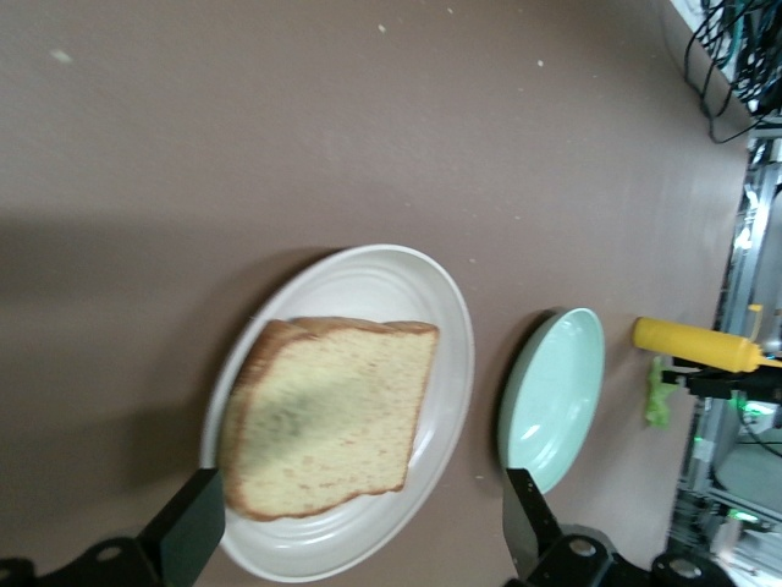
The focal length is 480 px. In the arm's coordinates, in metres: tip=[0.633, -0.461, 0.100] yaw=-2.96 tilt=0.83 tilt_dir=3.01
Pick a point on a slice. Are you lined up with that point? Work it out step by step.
Slice: at (331, 415)
Spot straight below the gripper: (246, 398)
Gap right in the picture ≈ 0.052 m
Gap up in the picture ≈ -0.035 m
Picture right, in the arm's axes = (cos(yaw), sin(yaw)) = (cos(-2.96), sin(-2.96)) = (-0.984, -0.181)
Picture up, in the arm's axes = (-sin(yaw), cos(yaw)) = (0.181, -0.984)
Move = gap right × picture right + gap up × picture up = 0.052 × (-0.984, -0.181) + (-0.035) × (0.181, -0.984) = (-0.058, 0.025) m
Target = tip + move = (0.633, -0.461) + (-0.058, 0.025) = (0.575, -0.436) m
Distance to move = √((-0.058)² + 0.025²) = 0.063 m
Lined up (within 0.02 m)? 0.063 ≥ 0.02, so no
